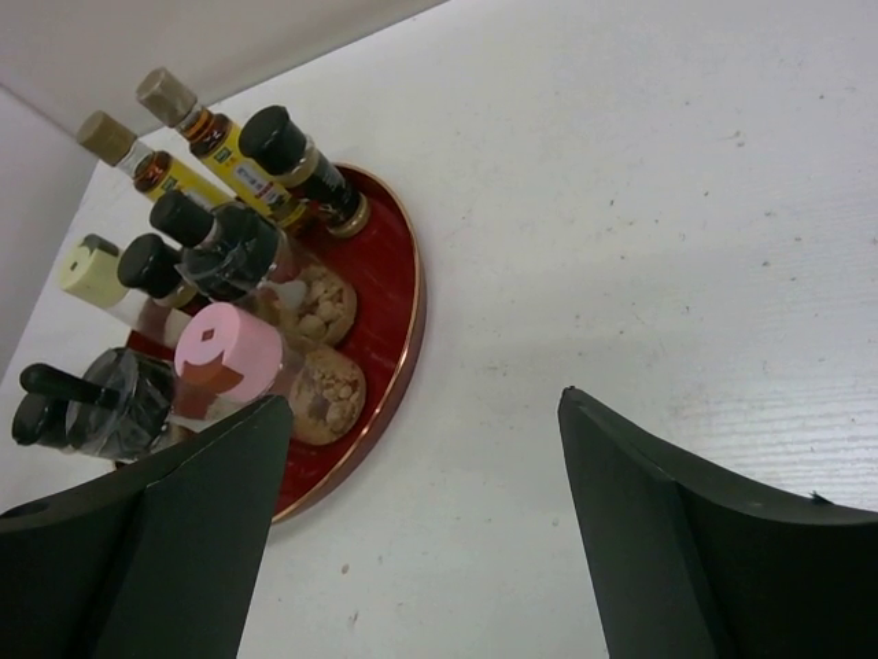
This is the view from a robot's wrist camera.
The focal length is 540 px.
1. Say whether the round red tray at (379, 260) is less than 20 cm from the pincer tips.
No
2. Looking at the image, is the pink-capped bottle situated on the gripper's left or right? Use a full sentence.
The side of the gripper that the pink-capped bottle is on is the left.
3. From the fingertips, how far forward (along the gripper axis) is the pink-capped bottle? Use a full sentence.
The approach-axis offset between the TCP and the pink-capped bottle is 8.7 cm.
